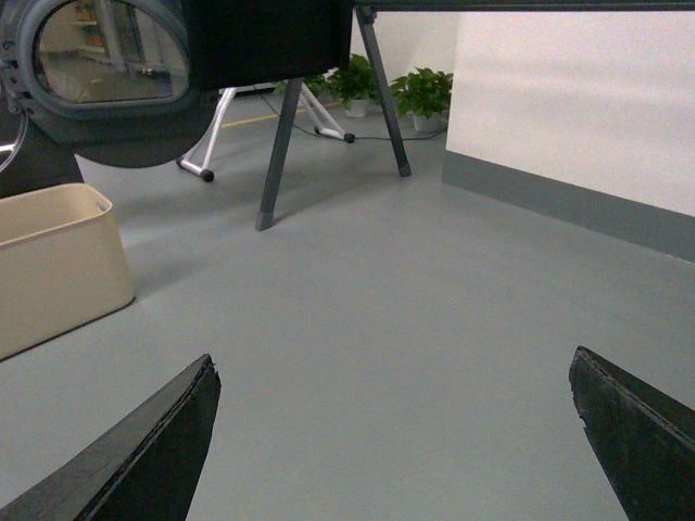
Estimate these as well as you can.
**Question:** Tell me the distance from the camera to point (x=127, y=457).
[1] 6.7 centimeters [2] 11.4 centimeters [3] 4.0 centimeters
**Answer:** 1

**Question:** Compute the norm of the vector from point (x=602, y=431) to point (x=371, y=23).
[1] 150.0 centimeters [2] 78.9 centimeters
**Answer:** 1

**Question:** what is distance of point (x=5, y=347) to the camera
[1] 191.3 centimeters [2] 127.4 centimeters [3] 56.5 centimeters [4] 84.9 centimeters
**Answer:** 4

**Question:** Say the depth of point (x=142, y=422).
[1] 7.5 centimeters [2] 11.1 centimeters [3] 16.4 centimeters [4] 5.0 centimeters
**Answer:** 1

**Question:** Work out which of point (x=108, y=262) and point (x=586, y=366) is closer to the camera.
[1] point (x=108, y=262) [2] point (x=586, y=366)
**Answer:** 2

**Question:** Give the depth of point (x=371, y=23) relative to the camera.
[1] 64.6 centimeters [2] 135.6 centimeters
**Answer:** 2

